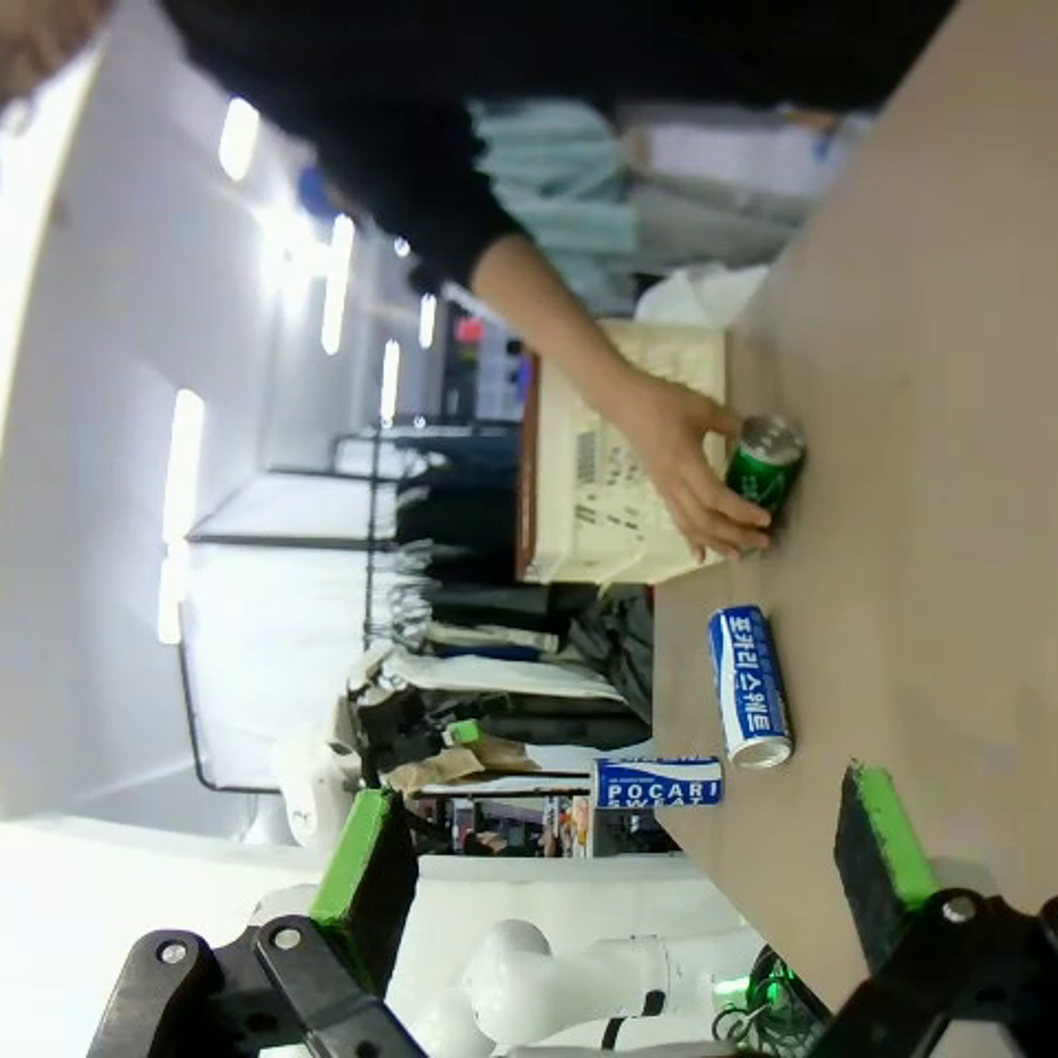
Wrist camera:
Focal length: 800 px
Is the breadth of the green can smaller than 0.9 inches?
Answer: No
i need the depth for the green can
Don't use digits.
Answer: Twenty-four inches
